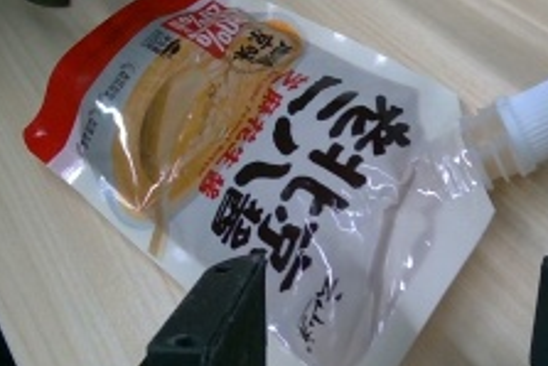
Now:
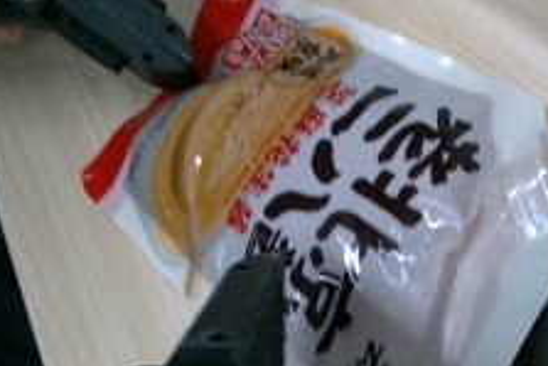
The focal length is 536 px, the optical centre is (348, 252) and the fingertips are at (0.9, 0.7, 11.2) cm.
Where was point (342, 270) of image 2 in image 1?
[302, 224]
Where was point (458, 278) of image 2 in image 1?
[395, 227]
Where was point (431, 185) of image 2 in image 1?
[373, 155]
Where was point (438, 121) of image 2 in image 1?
[377, 106]
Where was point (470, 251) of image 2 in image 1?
[404, 206]
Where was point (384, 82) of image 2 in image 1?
[330, 73]
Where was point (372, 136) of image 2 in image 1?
[323, 116]
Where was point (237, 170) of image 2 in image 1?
[212, 149]
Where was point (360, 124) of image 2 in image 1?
[312, 105]
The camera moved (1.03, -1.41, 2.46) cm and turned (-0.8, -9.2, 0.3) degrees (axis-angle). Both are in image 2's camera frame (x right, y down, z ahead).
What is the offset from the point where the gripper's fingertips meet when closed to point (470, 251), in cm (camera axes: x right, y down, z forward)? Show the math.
Same point in image 1: (404, 206)
Lens distortion: small
With the camera's turn undone = (404, 206) rotated by (0.8, 9.2, -0.3) degrees = (493, 196)
Parallax in y = 196 - 251 = -55 px
Pixels from centre = 196 - 252 = -56 px
Depth = (focal length · move down - pixels from centre · move ahead) / parallax = (536 · (-1.41) - (-56) · 2.46) / (-55) = (-755.76 - (-137.76)) / (-55) = -618 / (-55) = 11.2 cm
Right of the camera = (x - centre x) · depth / focal length = (470 - 348) · 11.2 / 536 = 2.5 cm
Down from the camera = (y - centre y) · depth / focal length = (251 - 252) · 11.2 / 536 = 0.0 cm
From the fingertips = (right, down, depth) - fingertips = (2.5, 0.0, 11.2) - (0.9, 0.7, 11.2) = (1.6, -0.7, 0.0) cm
Between the fingers? yes
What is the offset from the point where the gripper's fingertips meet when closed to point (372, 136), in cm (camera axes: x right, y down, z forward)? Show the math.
Same point in image 1: (323, 116)
Lens distortion: small
With the camera's turn undone = (323, 116) rotated by (0.8, 9.2, -0.3) degrees = (409, 107)
Parallax in x = 409 - 372 = 37 px
Pixels from centre = 409 - 348 = 61 px
Depth = (focal length · move right - pixels from centre · move ahead) / parallax = (536 · 1.03 - 61 · 2.46) / 37 = (552.08 - 150.06) / 37 = 402.02 / 37 = 10.9 cm
Right of the camera = (x - centre x) · depth / focal length = (372 - 348) · 10.9 / 536 = 0.5 cm
Down from the camera = (y - centre y) · depth / focal length = (136 - 252) · 10.9 / 536 = -2.4 cm
From the fingertips = (right, down, depth) - fingertips = (0.5, -2.4, 10.9) - (0.9, 0.7, 11.2) = (-0.4, -3.1, -0.3) cm
Between the fingers? no
